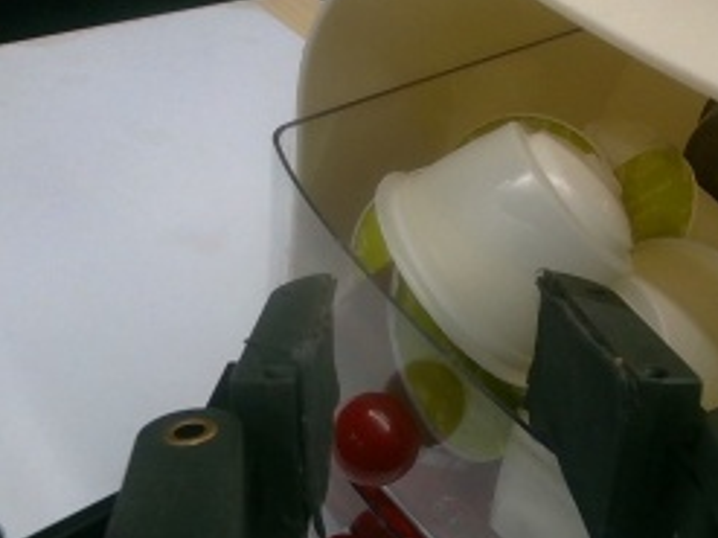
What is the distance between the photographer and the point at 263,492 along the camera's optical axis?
0.076 m

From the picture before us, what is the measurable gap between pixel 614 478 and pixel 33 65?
45.2cm

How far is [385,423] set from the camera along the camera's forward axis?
0.310 ft

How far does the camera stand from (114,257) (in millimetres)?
319

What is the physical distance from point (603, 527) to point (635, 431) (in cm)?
1.4

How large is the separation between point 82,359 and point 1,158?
150 millimetres

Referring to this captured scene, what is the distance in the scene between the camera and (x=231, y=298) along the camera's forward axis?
1.024 ft

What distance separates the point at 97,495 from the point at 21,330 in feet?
0.294

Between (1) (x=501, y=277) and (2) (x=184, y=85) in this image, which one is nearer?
(1) (x=501, y=277)

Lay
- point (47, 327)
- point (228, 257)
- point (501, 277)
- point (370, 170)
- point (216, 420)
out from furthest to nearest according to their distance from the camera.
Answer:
point (228, 257) > point (47, 327) > point (370, 170) > point (501, 277) > point (216, 420)

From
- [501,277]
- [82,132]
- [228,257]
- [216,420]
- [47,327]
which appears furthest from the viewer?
[82,132]

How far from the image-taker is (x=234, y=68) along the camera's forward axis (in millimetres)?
454

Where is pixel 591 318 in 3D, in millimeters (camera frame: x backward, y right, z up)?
(-83, 31, -7)

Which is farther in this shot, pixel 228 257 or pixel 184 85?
pixel 184 85

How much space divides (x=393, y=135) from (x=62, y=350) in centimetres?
19.6

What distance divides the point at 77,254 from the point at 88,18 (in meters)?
0.316

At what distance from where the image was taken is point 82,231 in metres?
0.327

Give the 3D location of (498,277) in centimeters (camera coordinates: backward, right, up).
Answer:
(-10.3, 2.3, -0.1)

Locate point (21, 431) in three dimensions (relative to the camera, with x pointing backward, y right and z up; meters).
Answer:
(-0.251, -0.133, -0.064)

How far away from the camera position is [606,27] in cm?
8.7

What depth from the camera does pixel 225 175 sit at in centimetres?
37.3

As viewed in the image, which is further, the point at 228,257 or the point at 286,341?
the point at 228,257

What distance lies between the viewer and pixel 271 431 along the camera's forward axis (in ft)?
0.245
